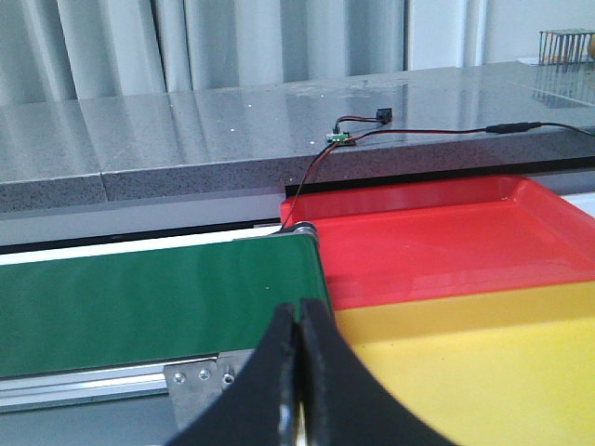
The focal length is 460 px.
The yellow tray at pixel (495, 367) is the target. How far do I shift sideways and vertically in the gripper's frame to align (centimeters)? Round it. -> 15 cm right; 16 cm down
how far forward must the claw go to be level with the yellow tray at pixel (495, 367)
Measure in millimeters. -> ~188 mm
